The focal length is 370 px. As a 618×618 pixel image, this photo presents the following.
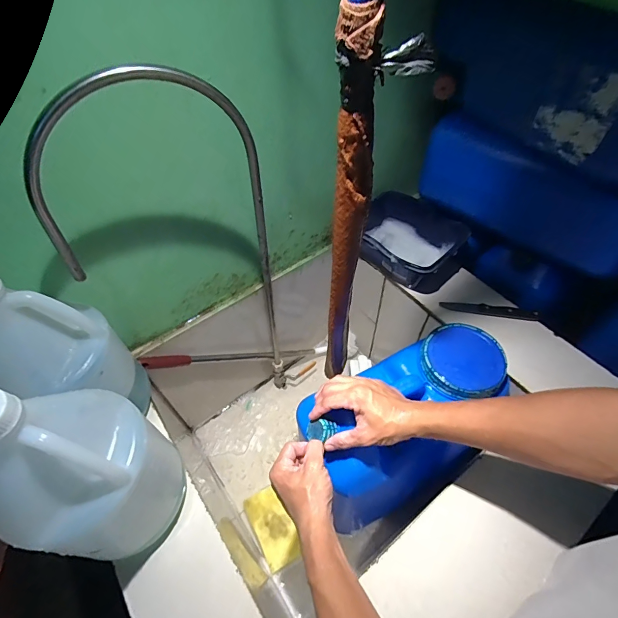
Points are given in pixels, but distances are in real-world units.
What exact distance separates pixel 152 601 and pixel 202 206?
1.708ft

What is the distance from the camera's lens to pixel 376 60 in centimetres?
25.8

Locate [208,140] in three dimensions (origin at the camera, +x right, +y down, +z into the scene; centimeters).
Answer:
(-14.1, -23.7, 51.3)

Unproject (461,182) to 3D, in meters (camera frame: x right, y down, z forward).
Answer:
(0.281, -0.232, 0.674)

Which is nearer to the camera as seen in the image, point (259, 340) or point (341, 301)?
point (341, 301)

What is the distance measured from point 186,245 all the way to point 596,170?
1.918 feet

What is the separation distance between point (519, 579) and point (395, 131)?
73.2 centimetres

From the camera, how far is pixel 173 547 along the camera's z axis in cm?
45.9

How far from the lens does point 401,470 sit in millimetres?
527

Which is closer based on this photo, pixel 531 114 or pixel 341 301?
pixel 341 301

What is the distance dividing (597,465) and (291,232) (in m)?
0.558

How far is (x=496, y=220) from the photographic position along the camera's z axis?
2.187 feet

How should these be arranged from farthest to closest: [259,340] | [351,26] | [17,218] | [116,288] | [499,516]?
1. [259,340]
2. [116,288]
3. [499,516]
4. [17,218]
5. [351,26]

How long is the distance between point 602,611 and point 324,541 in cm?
23.1

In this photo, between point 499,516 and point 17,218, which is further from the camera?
point 499,516

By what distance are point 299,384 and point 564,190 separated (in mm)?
710

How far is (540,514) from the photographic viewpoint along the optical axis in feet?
1.601

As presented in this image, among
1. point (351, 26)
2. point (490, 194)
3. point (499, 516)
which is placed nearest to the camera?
point (351, 26)

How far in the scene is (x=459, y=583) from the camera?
1.444ft

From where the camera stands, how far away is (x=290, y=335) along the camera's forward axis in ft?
3.336

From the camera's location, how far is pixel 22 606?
0.455 metres

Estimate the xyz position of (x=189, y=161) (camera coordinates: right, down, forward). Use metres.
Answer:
(-0.171, -0.210, 0.523)

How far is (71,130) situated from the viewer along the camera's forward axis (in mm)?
436
